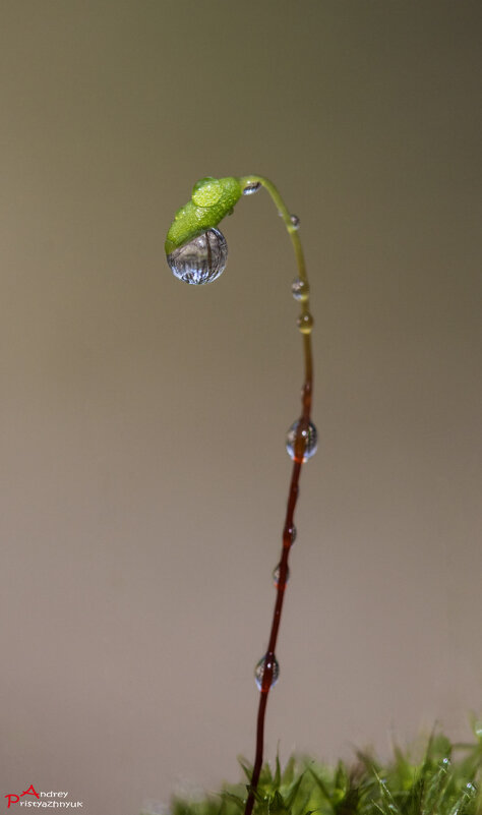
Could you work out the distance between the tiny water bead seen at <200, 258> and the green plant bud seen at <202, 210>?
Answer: 0.2 centimetres
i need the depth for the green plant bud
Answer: 3.9 centimetres
